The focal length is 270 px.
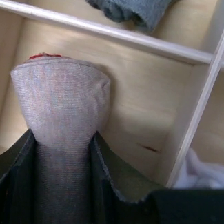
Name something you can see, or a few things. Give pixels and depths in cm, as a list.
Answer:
- rolled sock [60,102]: 12.2 cm

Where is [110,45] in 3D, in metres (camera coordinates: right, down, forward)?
(-0.001, -0.038, 0.155)

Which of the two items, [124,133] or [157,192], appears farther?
[124,133]

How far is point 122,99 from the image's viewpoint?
15.9cm

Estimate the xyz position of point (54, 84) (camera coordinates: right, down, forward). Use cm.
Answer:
(-2.7, -1.3, 12.2)

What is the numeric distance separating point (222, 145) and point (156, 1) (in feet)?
0.286

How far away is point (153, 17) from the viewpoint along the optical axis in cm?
11.2

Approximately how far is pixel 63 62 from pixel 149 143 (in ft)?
0.232

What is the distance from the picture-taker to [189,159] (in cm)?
12.2

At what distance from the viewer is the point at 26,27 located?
0.162 metres

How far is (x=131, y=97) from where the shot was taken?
158 mm

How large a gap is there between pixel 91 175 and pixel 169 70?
71 millimetres

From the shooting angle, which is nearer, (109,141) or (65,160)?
(65,160)

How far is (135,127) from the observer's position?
160 mm

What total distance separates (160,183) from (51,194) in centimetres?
5.1

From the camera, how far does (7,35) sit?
0.492 feet

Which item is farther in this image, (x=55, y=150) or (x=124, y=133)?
(x=124, y=133)

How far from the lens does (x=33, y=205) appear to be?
0.393 ft
